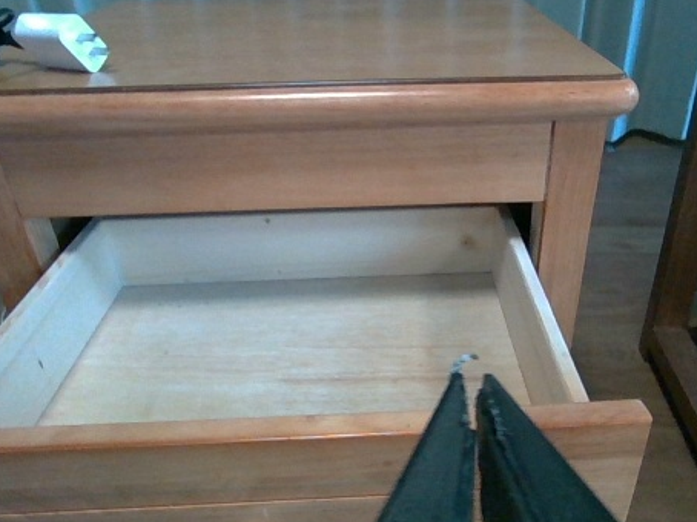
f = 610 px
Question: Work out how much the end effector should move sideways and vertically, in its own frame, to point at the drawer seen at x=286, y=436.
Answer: left by 6.1 cm, down by 12.9 cm

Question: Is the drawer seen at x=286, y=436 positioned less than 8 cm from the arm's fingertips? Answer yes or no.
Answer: no

